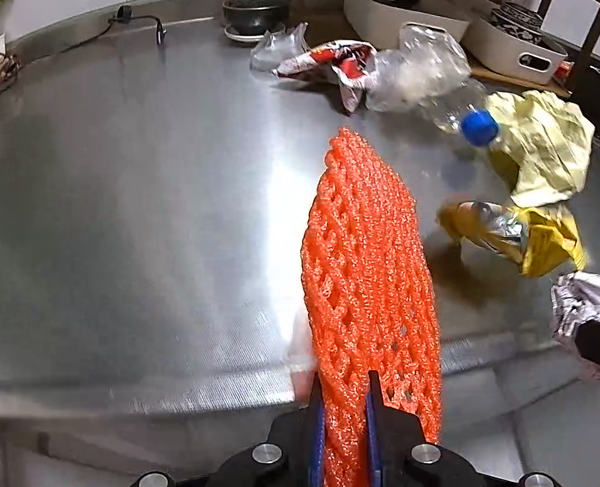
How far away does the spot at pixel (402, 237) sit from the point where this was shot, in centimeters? Around 13.4 cm.
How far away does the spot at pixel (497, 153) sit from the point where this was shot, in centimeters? Around 29.4 cm.
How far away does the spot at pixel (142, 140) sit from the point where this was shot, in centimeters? Around 28.9 cm.
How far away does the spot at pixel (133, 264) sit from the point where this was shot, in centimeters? Around 21.2 cm.
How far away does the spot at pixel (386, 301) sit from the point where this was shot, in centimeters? Around 11.7 cm.
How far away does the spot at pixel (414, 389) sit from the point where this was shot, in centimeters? Around 10.8 cm.
